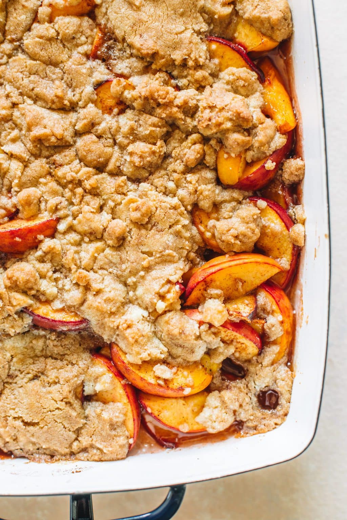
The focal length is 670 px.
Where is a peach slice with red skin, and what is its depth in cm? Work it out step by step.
Position in the image: (151, 381)
Edges: (115, 365), (207, 386)
Apparent size = sqrt((207 - 115)^2 + (386 - 365)^2) = 94 px
Actual size ≈ 6.2 cm
Depth = focal length * actual size / apparent size = 670 * 6.2 / 94 = 44.2 cm
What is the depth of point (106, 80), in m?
0.43
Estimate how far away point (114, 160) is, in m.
0.43
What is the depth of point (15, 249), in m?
0.43
